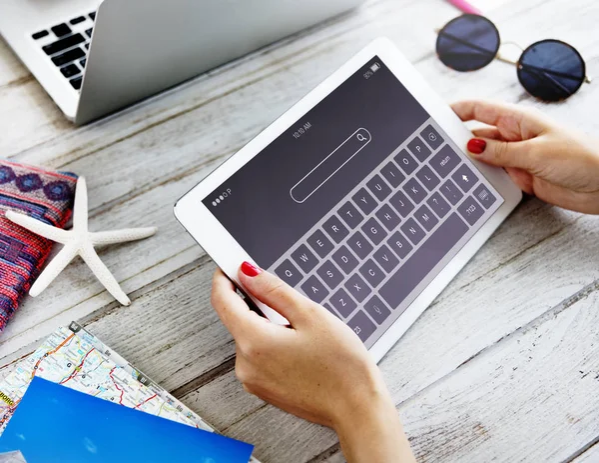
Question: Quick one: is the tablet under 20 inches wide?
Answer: Yes

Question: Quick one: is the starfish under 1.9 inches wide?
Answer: No

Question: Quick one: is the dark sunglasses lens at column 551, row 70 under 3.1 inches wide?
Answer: Yes

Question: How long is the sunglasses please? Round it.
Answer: 5 inches

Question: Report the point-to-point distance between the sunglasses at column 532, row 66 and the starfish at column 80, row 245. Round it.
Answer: 16 inches

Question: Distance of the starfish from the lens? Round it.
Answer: 24 inches

